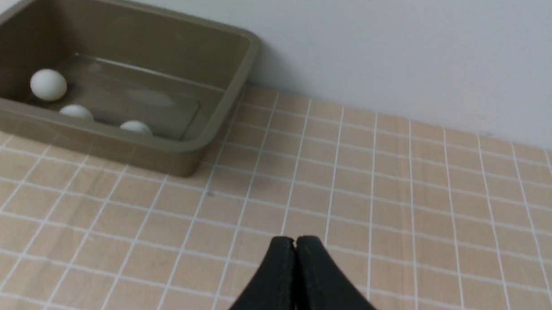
Operator: Which is farther out, point column 291, row 292 or point column 299, row 20?
Robot: Probably point column 299, row 20.
Operator: Work out how far point column 137, row 103 is from the camera's viewpoint. Measure in cm. No need to be exact.
Robot: I'd estimate 54 cm.
Operator: please estimate depth for point column 540, row 259
Measure in cm. No need to be exact.
Robot: It's roughly 45 cm from the lens.
Operator: Give me the difference in range between point column 374, row 169 and point column 0, row 253, the first being farther. Measure in cm. No need to be exact.
Robot: It's 12 cm farther away.
Operator: What's the depth of point column 57, row 237 in this frame (cm)? No need to be exact.
Robot: Estimated at 41 cm.
